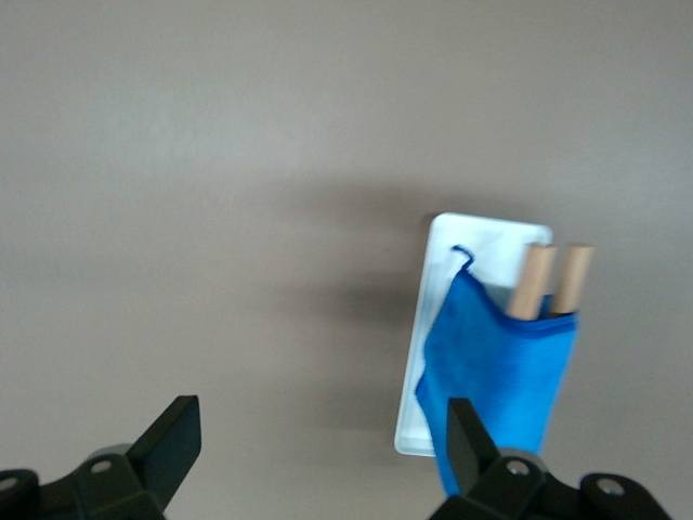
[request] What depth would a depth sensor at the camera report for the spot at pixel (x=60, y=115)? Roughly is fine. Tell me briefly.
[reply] Close to 356mm.
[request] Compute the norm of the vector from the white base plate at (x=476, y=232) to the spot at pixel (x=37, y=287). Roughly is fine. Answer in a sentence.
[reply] It comes to 404mm.
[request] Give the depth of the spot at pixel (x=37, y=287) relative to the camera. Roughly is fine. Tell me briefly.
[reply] About 382mm.
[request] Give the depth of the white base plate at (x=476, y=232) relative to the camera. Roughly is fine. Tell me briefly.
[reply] 376mm, roughly.
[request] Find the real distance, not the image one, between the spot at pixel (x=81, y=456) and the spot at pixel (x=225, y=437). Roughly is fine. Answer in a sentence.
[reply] It's about 145mm.
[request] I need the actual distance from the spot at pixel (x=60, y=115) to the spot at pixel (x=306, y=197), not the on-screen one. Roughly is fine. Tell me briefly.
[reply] approx 221mm
